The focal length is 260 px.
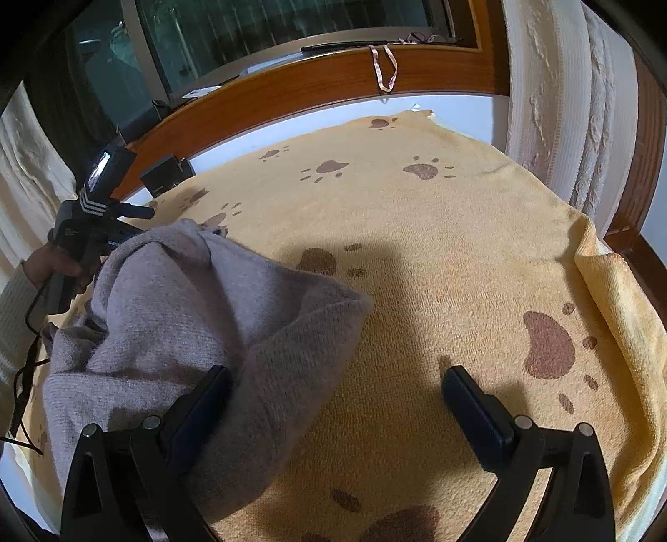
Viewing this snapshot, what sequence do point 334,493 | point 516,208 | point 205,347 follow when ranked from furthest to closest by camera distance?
point 516,208
point 205,347
point 334,493

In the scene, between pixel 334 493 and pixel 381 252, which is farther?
pixel 381 252

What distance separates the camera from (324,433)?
11.2 centimetres

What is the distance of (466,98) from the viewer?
394 millimetres

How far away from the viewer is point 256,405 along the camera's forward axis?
0.100 metres

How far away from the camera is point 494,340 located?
4.73 inches

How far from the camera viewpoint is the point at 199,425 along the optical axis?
79 millimetres

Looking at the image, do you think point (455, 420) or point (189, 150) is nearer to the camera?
point (455, 420)

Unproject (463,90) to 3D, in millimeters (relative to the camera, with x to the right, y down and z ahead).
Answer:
(271, -435, 377)

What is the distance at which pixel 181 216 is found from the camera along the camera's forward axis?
0.335 metres

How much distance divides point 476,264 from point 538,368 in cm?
8.1

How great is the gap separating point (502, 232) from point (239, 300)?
0.667 feet

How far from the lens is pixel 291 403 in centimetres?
10.4

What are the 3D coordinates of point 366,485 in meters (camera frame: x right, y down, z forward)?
(0.013, 0.087, 0.091)

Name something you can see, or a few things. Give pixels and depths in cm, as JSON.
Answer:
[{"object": "white table", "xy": [316, 119], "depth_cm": 43.0}]

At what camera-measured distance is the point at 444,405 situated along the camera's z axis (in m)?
0.107

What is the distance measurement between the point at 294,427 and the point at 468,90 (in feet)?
2.112

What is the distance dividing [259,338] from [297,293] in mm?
37
